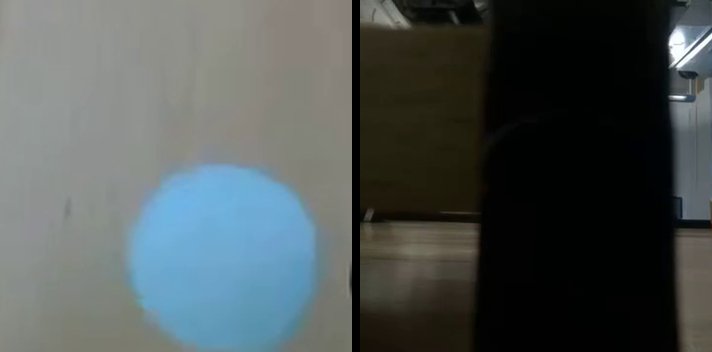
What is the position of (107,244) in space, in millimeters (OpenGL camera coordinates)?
(-16, -15, -174)

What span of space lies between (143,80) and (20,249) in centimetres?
4.8

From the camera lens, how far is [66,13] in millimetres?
185

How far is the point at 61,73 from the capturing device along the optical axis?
7.15 inches

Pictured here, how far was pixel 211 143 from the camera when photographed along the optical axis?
7.01 inches

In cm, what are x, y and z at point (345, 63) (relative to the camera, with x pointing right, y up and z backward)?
(3.8, 2.6, -18.2)

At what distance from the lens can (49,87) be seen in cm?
18.1

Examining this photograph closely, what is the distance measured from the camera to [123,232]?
0.573ft

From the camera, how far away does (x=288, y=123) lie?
0.587ft

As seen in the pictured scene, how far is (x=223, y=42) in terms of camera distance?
18.3 cm

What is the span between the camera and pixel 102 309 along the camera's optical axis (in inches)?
6.73

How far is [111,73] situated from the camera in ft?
0.596

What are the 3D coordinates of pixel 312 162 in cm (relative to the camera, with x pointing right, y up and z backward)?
(2.9, 0.3, -17.7)
